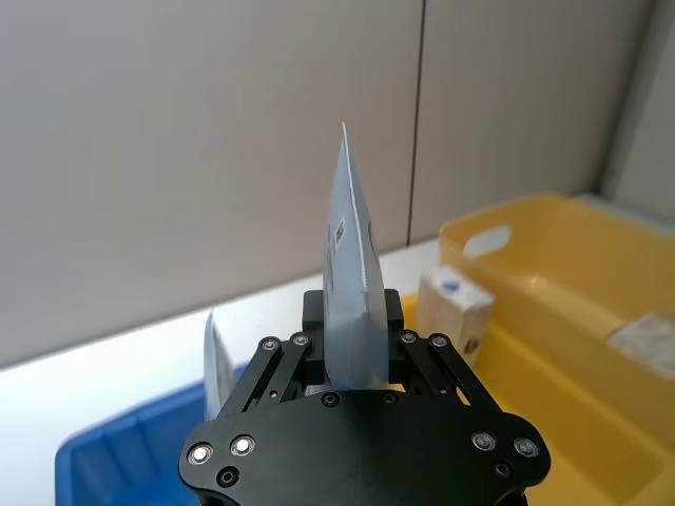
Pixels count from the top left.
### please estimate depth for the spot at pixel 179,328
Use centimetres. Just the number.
47.5

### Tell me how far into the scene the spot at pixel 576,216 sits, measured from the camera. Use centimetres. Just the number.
50.2

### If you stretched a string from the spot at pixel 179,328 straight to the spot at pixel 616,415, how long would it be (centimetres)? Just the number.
42.4

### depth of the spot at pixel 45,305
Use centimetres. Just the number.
40.8

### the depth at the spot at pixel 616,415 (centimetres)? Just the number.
30.3

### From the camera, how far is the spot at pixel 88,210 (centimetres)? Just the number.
38.8

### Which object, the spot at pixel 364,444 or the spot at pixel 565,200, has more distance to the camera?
spot at pixel 565,200

